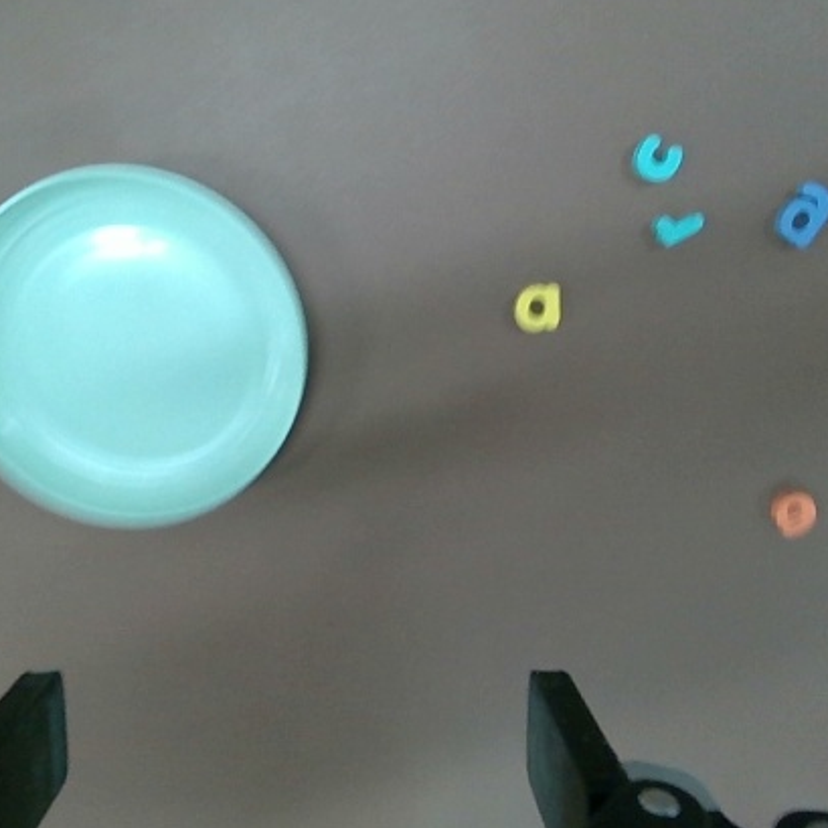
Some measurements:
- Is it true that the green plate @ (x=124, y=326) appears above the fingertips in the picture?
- Yep.
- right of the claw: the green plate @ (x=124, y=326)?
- Nope.
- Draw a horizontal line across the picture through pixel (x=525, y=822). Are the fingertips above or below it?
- Above.
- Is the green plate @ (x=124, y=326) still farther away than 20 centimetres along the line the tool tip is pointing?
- Yep.
